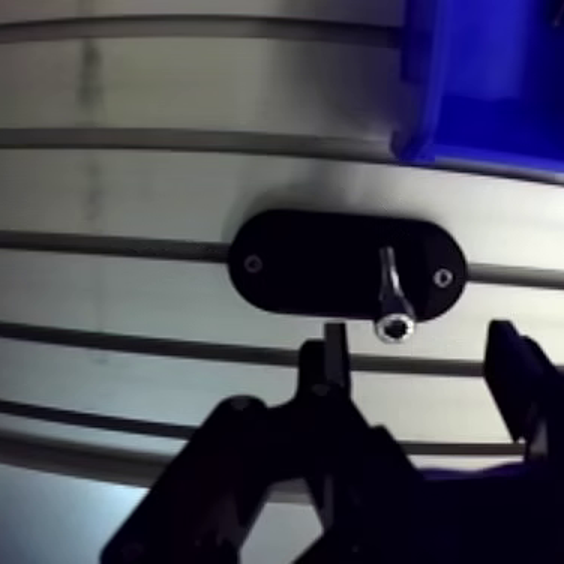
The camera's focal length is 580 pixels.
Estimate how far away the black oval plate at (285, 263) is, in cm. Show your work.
Physical size ≈ 10.5 cm
Edge pixels: (228, 257), (467, 275)
Size in the image = √((467 − 228)² + (275 − 257)²) = 240 px
Depth = focal length × physical size ÷ size in the image = 580 × 10.5 ÷ 240 = 25.4 cm
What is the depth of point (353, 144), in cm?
24.2
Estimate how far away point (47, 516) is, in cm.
30.0
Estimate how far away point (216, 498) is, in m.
0.101
